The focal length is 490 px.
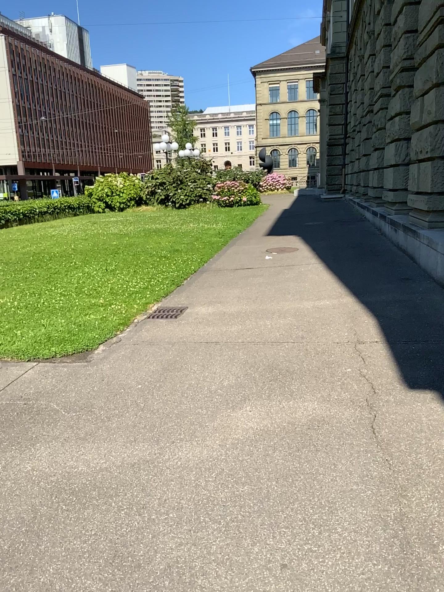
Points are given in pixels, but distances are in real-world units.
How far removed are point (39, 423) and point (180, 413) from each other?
92cm

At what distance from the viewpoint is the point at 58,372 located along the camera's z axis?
4.11m

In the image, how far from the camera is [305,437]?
283 cm

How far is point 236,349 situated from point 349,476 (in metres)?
2.01

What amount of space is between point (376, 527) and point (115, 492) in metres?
1.23

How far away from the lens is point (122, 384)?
3775mm

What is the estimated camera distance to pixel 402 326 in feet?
15.1

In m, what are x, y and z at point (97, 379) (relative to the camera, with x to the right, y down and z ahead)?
(-0.98, 0.71, 3.89)

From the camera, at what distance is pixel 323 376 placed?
366 cm

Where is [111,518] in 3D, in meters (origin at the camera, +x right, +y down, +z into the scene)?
(-0.50, 1.04, 2.25)

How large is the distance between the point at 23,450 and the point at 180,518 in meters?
1.18

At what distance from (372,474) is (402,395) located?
37.3 inches

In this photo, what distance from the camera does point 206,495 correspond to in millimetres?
2365

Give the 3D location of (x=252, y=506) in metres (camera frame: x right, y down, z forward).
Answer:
(0.14, 1.00, 2.26)

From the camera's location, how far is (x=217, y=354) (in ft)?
14.0

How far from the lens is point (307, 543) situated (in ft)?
6.60

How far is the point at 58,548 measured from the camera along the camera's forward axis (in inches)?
82.2

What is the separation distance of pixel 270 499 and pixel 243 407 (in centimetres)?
100
